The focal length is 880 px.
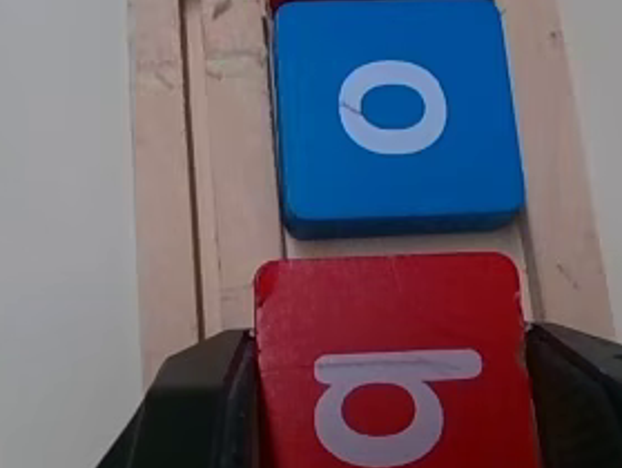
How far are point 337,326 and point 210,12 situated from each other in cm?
5.0

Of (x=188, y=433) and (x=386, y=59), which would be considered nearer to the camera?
(x=188, y=433)

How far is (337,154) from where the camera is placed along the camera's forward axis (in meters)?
0.108

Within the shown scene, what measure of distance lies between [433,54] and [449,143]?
1.2 cm

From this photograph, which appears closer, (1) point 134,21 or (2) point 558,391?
(2) point 558,391

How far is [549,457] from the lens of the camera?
91 mm

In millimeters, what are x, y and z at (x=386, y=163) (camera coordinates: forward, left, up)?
(108, -9, 9)

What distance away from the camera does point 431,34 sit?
4.47 inches

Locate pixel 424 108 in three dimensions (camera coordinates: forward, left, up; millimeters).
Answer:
(111, -14, 16)

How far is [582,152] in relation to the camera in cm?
12.3

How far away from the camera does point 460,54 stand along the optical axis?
0.113 metres

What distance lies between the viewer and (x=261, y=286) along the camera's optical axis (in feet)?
0.327

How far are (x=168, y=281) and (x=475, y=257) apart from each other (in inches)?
1.53

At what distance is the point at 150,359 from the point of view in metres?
0.113

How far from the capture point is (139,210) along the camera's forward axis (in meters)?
0.116

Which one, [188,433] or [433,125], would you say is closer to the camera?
[188,433]

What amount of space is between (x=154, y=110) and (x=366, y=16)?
3.0cm

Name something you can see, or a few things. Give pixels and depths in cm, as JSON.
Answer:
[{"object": "pale wooden tray", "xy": [168, 76], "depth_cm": 11.9}]
